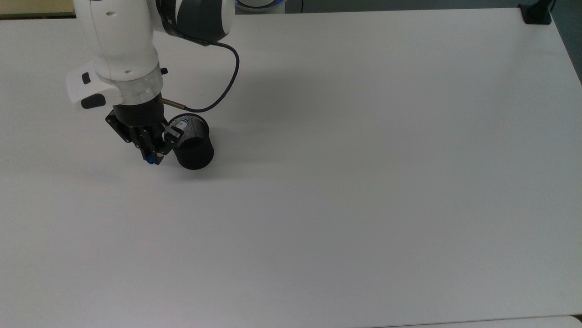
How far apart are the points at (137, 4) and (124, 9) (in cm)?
1.8
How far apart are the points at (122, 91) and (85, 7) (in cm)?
12.4
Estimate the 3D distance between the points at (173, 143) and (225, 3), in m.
0.247
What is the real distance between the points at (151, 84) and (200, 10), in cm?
12.7
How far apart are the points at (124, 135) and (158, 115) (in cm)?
10.6
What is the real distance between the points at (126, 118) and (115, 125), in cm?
8.7
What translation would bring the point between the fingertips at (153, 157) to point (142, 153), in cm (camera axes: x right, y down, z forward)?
-1.0, -0.7, -2.3
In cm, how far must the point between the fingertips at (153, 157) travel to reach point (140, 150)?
3.5
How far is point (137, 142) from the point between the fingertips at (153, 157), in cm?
5.5
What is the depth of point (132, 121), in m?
0.622
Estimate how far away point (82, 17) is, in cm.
47.9
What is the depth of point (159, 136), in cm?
70.9
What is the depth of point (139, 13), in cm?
49.6
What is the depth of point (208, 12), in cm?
54.0
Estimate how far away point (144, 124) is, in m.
0.632
